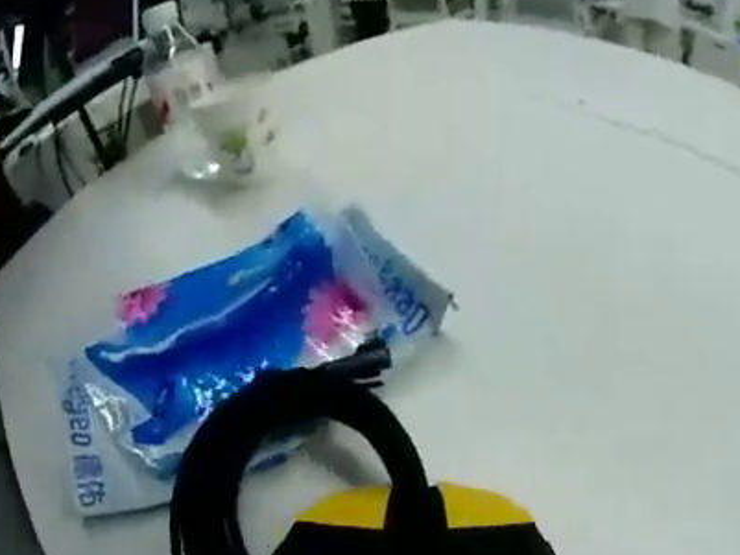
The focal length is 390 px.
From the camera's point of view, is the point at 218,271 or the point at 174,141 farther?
the point at 174,141

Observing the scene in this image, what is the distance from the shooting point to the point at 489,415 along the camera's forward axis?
5.82 inches

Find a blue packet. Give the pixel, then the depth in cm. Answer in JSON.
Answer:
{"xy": [231, 329], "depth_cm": 16.3}

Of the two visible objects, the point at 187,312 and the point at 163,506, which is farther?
the point at 187,312

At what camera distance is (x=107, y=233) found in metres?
0.321

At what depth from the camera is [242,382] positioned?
0.158m

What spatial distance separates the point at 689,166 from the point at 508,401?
0.305 m

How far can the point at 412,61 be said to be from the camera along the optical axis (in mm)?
554

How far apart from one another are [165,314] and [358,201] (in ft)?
0.493

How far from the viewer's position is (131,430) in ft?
0.444

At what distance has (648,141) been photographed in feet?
0.984

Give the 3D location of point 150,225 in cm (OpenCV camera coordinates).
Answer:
(-19.7, -4.8, 30.8)

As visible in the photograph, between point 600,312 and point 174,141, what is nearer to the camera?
point 600,312

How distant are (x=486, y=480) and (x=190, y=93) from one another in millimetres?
357

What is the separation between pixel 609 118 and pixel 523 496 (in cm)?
39.3

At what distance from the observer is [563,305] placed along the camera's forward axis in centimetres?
18.1

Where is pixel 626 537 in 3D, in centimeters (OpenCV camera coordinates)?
(9.4, 9.7, 9.8)

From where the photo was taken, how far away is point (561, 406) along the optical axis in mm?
144

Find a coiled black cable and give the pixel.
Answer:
(281, 426)
